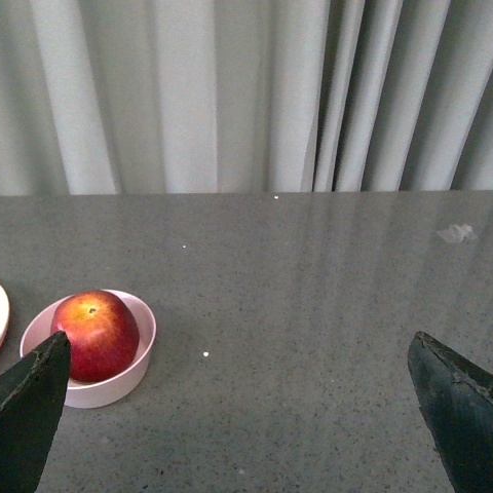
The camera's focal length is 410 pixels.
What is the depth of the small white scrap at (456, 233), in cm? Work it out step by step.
Real size ~ 5.7 cm
Edge pixels: (437, 233), (475, 233)
Size in the image = 475 - 437 = 38 px
Distance = focal length * real size / size in the image = 410 * 5.7 / 38 = 61.5 cm
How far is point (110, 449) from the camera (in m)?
0.320
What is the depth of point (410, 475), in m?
0.301
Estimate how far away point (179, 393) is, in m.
0.364
